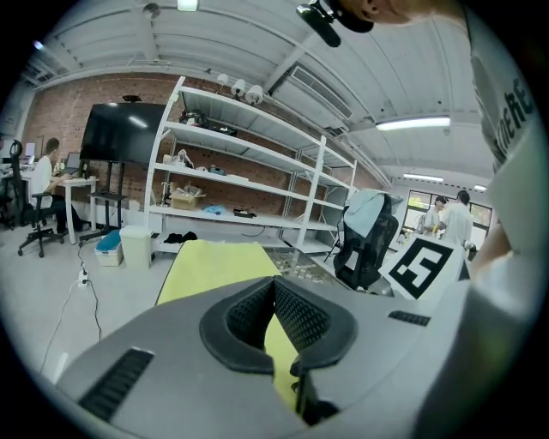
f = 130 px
1. Give me the range from the camera to the cloth at x=215, y=267. Report lengths in m.
0.40
2. What's the distance to the spot at pixel x=243, y=170 from the camera position, in m?
1.93
3. Measure the straight-line distance from the spot at pixel x=380, y=151 to the cloth at x=215, y=267. Report lengths in m.
4.45
4. How far away from the viewer does the spot at pixel x=348, y=219 sit, in m?
0.91
5. Find the distance between the spot at pixel x=252, y=105 and the camera. Report lengths in m.
1.25
6. what depth is the spot at pixel x=298, y=177 at
Report lengths in m.
2.37
